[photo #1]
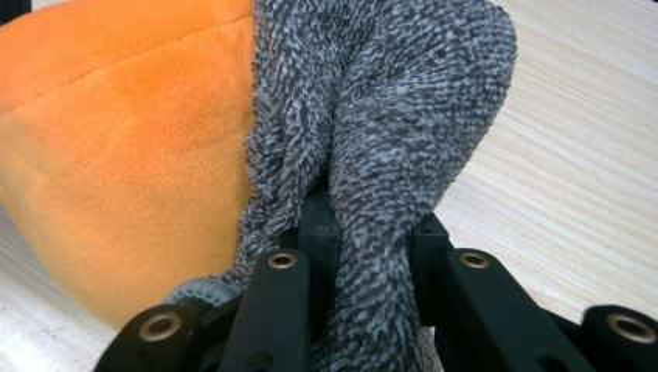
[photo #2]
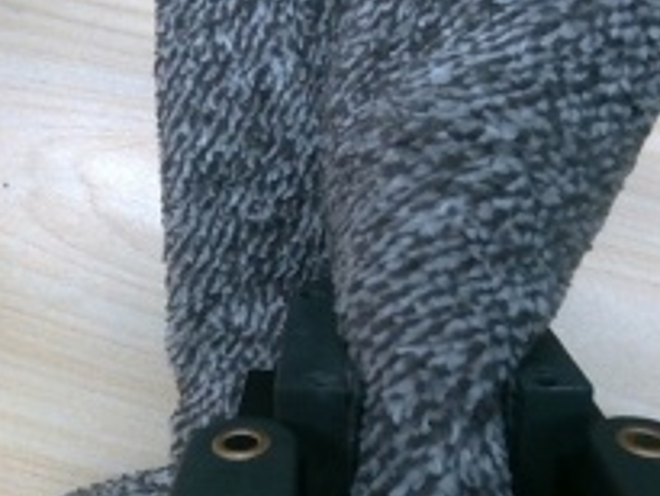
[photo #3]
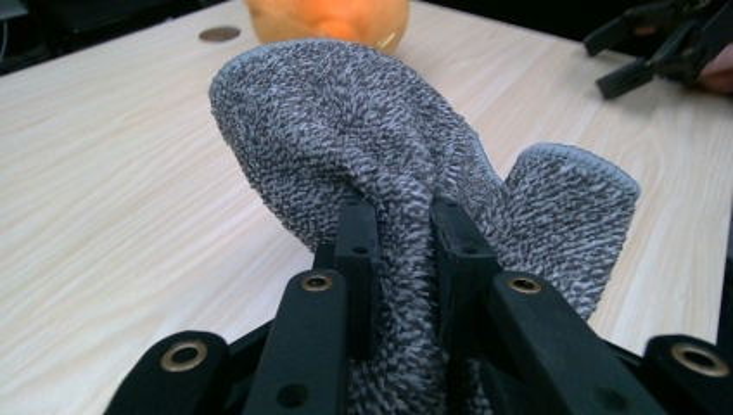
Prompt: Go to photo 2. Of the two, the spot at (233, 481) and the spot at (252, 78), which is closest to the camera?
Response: spot at (233, 481)

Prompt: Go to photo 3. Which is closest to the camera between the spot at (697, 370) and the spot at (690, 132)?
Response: spot at (697, 370)

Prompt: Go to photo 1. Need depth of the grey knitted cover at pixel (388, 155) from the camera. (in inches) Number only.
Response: 3.2

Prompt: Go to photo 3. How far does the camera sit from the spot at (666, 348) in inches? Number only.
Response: 2.4

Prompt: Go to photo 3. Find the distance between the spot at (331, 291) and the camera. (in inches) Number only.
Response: 2.7

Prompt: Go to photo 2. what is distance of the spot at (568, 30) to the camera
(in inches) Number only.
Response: 3.3

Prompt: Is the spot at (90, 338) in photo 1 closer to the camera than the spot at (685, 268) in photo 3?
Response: yes

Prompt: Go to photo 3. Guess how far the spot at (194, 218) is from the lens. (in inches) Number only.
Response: 9.8

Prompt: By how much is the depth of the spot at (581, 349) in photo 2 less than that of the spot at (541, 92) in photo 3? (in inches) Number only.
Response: 8.2

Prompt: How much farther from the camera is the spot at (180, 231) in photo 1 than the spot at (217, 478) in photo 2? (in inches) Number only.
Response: 1.2

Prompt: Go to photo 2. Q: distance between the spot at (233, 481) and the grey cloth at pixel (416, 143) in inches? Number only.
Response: 1.7

